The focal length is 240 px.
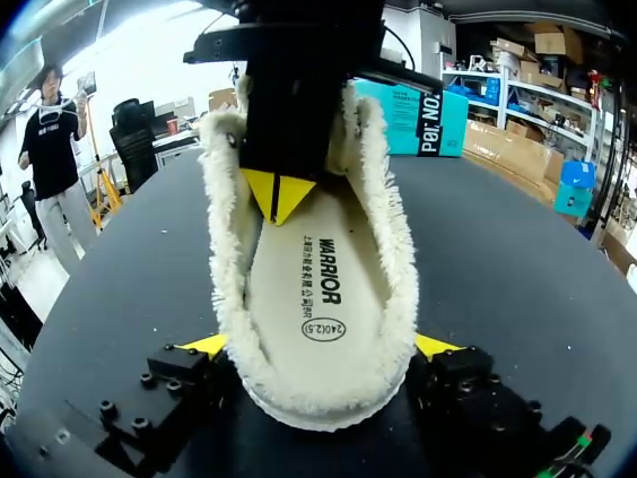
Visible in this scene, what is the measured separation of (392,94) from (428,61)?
361.2 centimetres

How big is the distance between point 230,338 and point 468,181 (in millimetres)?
395

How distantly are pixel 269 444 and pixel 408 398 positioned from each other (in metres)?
0.065

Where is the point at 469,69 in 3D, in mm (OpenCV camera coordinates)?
(1945, -2207, 2010)

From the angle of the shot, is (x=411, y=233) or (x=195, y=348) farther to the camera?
(x=411, y=233)

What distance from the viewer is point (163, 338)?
111 millimetres

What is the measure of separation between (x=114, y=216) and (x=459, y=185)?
517 mm

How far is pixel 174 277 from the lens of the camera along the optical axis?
0.507 feet

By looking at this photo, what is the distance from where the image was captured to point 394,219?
0.315 ft

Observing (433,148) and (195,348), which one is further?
(433,148)

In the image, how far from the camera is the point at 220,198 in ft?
0.328

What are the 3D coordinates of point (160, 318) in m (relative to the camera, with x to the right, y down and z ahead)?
(-0.102, 0.051, 0.123)

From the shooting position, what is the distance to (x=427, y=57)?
8.174ft

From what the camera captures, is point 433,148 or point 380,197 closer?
point 380,197

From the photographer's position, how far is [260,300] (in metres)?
0.092

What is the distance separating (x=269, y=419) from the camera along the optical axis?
0.078 m

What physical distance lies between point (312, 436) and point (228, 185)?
0.117 m

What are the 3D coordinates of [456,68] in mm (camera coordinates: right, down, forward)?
(1955, -2431, 2282)

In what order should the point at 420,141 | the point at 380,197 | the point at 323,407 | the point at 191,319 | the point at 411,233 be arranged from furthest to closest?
the point at 420,141, the point at 411,233, the point at 191,319, the point at 380,197, the point at 323,407

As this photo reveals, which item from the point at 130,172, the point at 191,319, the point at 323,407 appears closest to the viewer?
the point at 323,407

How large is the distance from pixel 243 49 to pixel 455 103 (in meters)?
0.473

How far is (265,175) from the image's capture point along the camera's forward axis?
126 mm

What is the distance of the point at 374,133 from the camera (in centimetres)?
10.8
